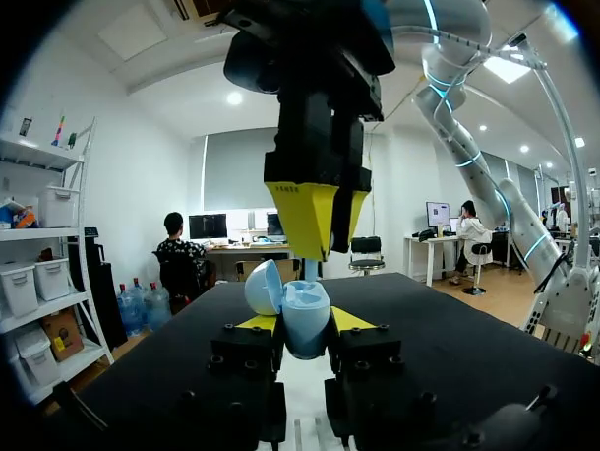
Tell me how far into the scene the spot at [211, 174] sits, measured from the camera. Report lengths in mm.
2875 mm
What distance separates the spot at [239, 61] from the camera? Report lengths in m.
0.099 m
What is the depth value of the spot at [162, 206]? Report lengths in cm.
226.0 cm
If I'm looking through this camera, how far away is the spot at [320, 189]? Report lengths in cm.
7.9 cm
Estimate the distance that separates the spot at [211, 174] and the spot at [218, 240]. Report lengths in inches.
40.6 in
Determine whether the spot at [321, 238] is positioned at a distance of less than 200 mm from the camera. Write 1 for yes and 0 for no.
1
